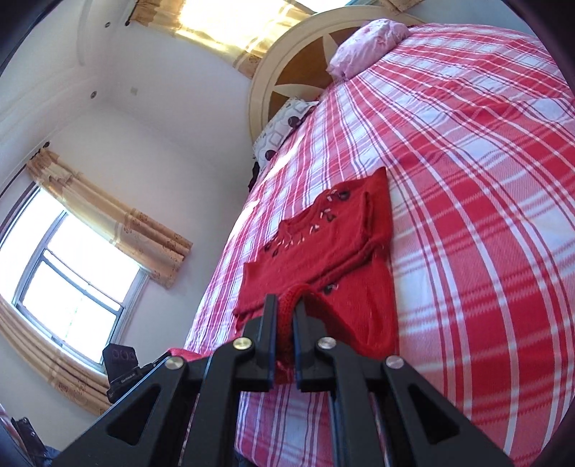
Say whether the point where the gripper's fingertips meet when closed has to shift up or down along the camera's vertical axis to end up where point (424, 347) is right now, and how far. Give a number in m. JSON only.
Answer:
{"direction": "down", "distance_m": 0.054}

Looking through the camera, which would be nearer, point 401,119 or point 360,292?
point 360,292

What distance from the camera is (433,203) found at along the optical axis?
22.1 cm

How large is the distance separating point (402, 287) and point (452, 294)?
2.41 inches

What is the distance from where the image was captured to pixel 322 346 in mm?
74

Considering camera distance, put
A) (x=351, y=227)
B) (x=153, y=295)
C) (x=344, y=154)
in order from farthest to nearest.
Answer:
(x=153, y=295) > (x=344, y=154) > (x=351, y=227)

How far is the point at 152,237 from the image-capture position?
4.872ft

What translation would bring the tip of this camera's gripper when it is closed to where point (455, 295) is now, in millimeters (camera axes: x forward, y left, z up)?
(17, -153, -8)

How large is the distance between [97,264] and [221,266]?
4.114 ft

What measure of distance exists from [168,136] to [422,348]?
264.7cm

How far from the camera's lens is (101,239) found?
1.365 m

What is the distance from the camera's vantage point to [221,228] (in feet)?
6.656

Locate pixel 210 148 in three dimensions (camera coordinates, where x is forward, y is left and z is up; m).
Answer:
(2.076, 0.747, 1.020)

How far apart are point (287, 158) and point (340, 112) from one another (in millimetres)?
380

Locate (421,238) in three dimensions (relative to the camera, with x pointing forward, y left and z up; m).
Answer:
(0.216, -0.160, 0.008)

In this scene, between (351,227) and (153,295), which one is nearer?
(351,227)

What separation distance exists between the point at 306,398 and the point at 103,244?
6.189ft

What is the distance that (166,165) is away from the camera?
1.908 m

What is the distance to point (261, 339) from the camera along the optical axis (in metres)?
0.080

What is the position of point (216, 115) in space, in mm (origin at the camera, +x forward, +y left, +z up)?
(1762, 619, 1238)

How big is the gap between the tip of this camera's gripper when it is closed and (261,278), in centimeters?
37.0

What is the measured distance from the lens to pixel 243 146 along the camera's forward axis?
6.570 ft

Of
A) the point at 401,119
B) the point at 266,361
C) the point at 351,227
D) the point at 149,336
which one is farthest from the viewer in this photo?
the point at 149,336

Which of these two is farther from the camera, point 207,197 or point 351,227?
point 207,197

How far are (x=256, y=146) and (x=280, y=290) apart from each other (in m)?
1.368

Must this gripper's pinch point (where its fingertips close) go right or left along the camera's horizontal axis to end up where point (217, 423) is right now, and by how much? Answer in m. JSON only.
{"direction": "left", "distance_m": 0.018}

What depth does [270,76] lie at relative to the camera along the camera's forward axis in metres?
1.368
